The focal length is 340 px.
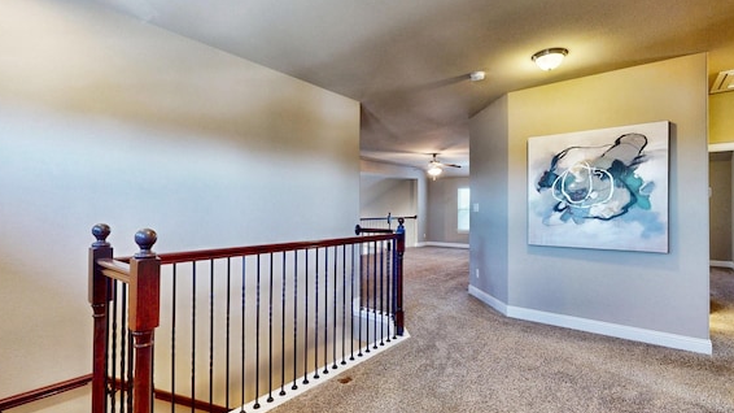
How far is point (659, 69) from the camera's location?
9.88 ft

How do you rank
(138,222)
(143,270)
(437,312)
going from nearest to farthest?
(143,270)
(138,222)
(437,312)

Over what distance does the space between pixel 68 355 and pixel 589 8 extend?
13.1ft

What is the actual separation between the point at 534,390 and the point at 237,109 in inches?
126

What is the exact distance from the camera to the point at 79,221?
7.29 ft

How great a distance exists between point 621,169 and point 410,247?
7513 millimetres

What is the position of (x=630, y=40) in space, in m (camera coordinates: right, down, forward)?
(2.07, -1.29, 2.64)

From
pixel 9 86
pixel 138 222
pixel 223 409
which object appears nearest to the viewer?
pixel 9 86

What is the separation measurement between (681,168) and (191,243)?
13.8ft

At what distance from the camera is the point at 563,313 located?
353 cm

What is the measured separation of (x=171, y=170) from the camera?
2.67m

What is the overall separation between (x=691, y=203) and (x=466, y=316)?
2.32 m

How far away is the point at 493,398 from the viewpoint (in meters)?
2.19

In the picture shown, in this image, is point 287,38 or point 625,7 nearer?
point 625,7

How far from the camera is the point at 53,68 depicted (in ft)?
7.03

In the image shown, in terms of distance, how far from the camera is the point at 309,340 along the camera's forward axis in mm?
3886

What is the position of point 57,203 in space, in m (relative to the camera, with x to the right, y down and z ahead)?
(-1.88, -0.02, 2.14)

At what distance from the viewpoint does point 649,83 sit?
3.06 metres

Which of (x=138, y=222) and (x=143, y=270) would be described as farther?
(x=138, y=222)

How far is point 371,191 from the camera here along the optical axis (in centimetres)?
1041

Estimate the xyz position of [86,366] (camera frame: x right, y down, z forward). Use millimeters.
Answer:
(-1778, 1017, 2217)

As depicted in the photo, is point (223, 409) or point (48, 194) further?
point (223, 409)

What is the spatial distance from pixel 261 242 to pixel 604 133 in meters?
3.44
